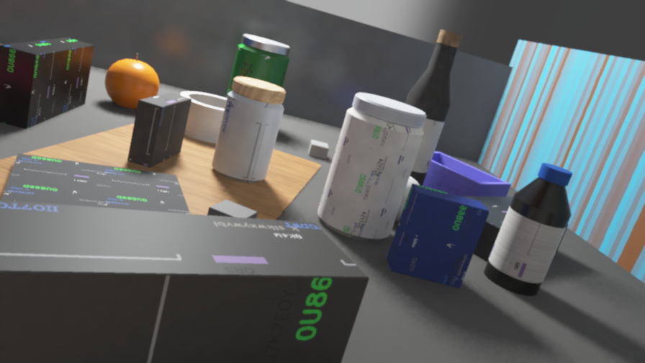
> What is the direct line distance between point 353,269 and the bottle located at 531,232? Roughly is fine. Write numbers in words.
twenty-eight centimetres
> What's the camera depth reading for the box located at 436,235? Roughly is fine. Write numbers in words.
fifty-two centimetres
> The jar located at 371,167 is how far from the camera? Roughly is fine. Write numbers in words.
fifty-five centimetres
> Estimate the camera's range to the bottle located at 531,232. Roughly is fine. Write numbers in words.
fifty-four centimetres
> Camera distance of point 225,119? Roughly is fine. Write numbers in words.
sixty-three centimetres
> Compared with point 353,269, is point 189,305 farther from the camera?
no
